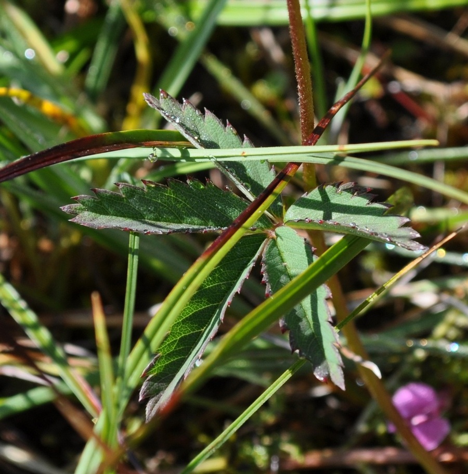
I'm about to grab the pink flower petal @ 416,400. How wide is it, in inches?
0.3 in.
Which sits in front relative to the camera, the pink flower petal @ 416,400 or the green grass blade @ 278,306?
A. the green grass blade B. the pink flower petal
A
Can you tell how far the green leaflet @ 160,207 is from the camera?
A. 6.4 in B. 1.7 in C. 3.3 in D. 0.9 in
A
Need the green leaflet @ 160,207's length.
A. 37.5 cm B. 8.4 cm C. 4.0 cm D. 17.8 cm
C
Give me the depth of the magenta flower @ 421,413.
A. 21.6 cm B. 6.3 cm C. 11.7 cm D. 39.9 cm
A
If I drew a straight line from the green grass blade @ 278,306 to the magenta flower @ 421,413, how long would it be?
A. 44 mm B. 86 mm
B
